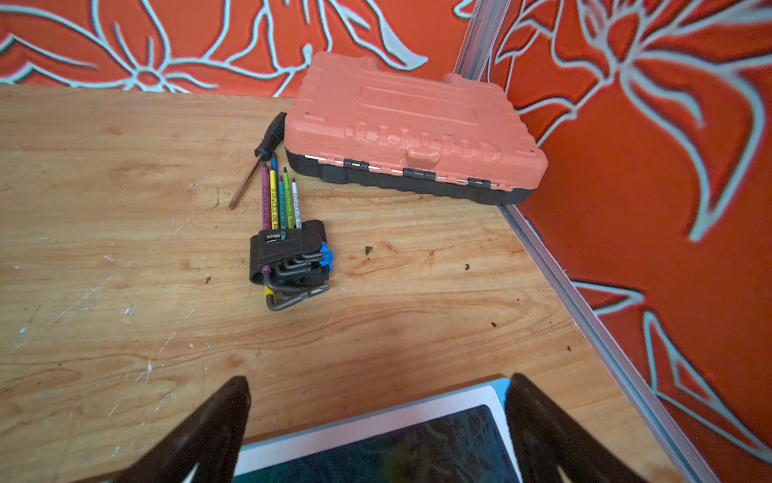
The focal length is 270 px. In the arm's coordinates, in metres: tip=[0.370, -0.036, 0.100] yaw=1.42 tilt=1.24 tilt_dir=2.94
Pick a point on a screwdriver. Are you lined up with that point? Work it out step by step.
Screwdriver: at (274, 135)
Spot straight below the gripper: (363, 437)
Error right in the image ≈ -0.111 m
Error up in the image ≈ 0.252 m
Image right, in the arm's axes = (cos(yaw), sin(yaw)) = (cos(1.42), sin(1.42)) = (0.150, 0.989)
Image up, in the arm's axes = (-sin(yaw), cos(yaw)) = (-0.989, 0.150)
Move = error right × image right + error up × image up = -0.111 × (0.150, 0.989) + 0.252 × (-0.989, 0.150) = (-0.266, -0.072) m
Goal = tip + move = (0.370, -0.036) + (-0.266, -0.072) = (0.104, -0.108) m
Distance to move = √((-0.266)² + (-0.072)²) = 0.276 m
Lined up (within 0.02 m)? 0.276 ≥ 0.02, so no
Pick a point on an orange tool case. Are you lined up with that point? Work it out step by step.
Orange tool case: at (387, 129)
Spot straight below the gripper: (363, 437)
Error right in the image ≈ 0.008 m
Error up in the image ≈ 0.219 m
Image right, in the arm's axes = (cos(yaw), sin(yaw)) = (cos(1.42), sin(1.42)) = (0.150, 0.989)
Image up, in the arm's axes = (-sin(yaw), cos(yaw)) = (-0.989, 0.150)
Move = error right × image right + error up × image up = 0.008 × (0.150, 0.989) + 0.219 × (-0.989, 0.150) = (-0.215, 0.041) m
Goal = tip + move = (0.370, -0.036) + (-0.215, 0.041) = (0.155, 0.005) m
Distance to move = √((-0.215)² + 0.041²) = 0.219 m
Lined up (within 0.02 m)? 0.219 ≥ 0.02, so no
